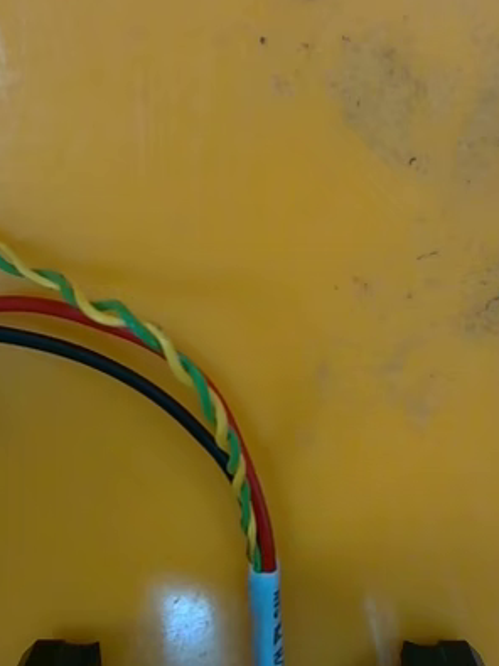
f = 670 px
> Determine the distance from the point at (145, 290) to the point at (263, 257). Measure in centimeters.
1.5 centimetres
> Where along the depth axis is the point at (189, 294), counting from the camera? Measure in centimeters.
8.3 centimetres
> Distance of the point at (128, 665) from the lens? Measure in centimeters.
10.2 centimetres
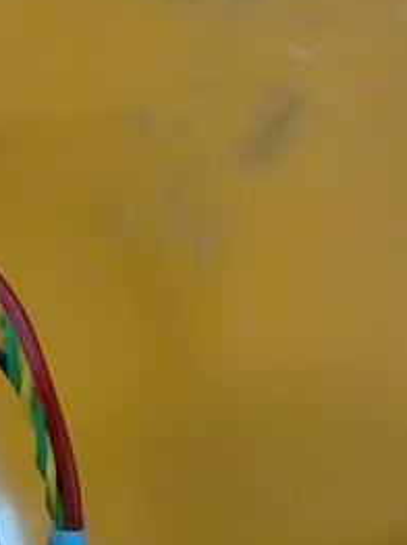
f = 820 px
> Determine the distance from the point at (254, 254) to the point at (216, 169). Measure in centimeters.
1.3 centimetres
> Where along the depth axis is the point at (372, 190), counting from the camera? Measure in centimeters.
11.0 centimetres
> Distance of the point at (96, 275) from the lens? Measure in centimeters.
10.8 centimetres
